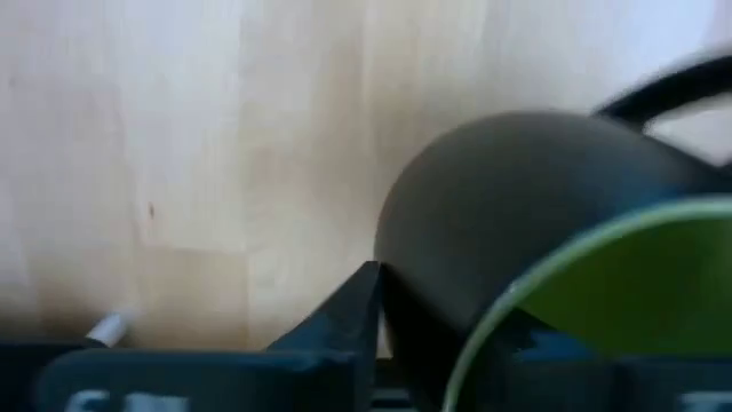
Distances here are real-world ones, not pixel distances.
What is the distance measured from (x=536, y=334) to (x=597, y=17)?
140 millimetres

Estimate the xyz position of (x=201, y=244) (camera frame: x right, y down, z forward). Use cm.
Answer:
(-7.3, 1.5, 16.0)

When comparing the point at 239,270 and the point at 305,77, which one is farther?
the point at 239,270

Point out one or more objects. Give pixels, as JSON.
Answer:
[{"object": "green mug", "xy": [516, 196]}]

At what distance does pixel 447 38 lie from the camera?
0.141 meters

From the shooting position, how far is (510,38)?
143mm

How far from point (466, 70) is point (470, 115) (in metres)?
0.018

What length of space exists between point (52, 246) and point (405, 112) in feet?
0.519

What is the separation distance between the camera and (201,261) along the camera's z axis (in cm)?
16.3

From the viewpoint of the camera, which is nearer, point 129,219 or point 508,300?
point 508,300

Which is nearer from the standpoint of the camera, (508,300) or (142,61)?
(508,300)

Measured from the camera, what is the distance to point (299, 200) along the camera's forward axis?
0.520 ft

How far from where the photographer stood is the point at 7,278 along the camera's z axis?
157 millimetres

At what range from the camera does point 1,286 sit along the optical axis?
0.158m

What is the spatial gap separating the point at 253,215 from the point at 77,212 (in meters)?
0.071

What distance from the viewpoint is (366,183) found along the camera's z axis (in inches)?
6.23

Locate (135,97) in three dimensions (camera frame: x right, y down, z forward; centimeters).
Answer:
(-8.8, -4.2, 13.9)

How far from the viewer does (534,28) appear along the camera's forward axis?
14.3 centimetres
